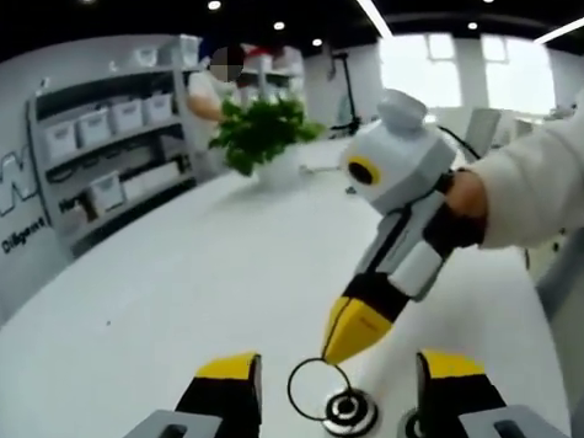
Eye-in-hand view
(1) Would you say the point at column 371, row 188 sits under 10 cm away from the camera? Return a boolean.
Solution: false
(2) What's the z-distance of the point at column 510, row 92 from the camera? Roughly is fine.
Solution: 325 cm
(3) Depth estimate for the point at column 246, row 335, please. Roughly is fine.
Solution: 27 cm
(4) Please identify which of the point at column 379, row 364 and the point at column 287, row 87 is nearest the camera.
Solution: the point at column 379, row 364
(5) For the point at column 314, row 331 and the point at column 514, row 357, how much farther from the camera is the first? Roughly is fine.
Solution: 11 cm
